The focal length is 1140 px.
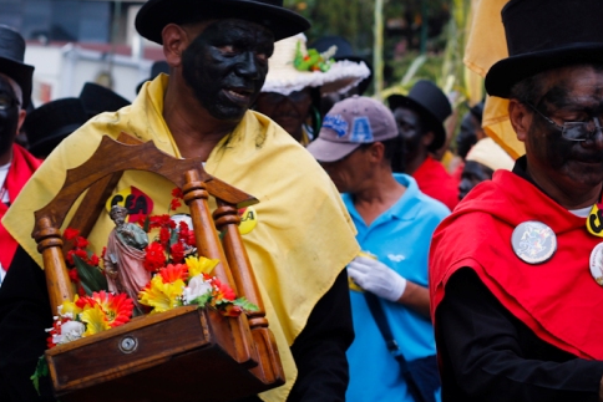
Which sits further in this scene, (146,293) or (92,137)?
(92,137)

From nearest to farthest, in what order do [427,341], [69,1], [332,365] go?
[332,365], [427,341], [69,1]

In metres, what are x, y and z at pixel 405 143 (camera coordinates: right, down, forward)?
(0.77, -0.42, 8.38)

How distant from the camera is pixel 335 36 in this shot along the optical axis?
9092mm

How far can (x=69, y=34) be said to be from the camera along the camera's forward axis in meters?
75.5

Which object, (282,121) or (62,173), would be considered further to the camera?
(282,121)

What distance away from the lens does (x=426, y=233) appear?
19.1ft

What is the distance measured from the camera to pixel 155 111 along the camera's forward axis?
4311mm

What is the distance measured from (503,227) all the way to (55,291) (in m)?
1.53

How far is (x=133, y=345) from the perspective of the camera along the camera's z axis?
3345 mm

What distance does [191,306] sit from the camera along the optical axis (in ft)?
10.9

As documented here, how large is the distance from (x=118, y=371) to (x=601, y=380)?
4.66 ft

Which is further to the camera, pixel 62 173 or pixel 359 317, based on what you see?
pixel 359 317

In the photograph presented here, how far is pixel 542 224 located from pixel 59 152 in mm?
1771

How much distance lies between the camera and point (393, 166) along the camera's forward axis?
7496 millimetres

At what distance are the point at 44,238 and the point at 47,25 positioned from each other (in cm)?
7435

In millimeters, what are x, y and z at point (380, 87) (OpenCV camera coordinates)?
(1244, -1782, 17816)

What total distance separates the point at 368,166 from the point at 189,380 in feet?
9.04

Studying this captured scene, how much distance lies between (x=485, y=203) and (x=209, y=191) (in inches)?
38.0

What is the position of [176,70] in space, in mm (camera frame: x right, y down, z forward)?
(-484, -506, 4378)

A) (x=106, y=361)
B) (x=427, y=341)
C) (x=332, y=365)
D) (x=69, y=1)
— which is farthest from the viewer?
(x=69, y=1)

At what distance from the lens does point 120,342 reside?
3359mm

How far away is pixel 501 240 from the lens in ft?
12.6
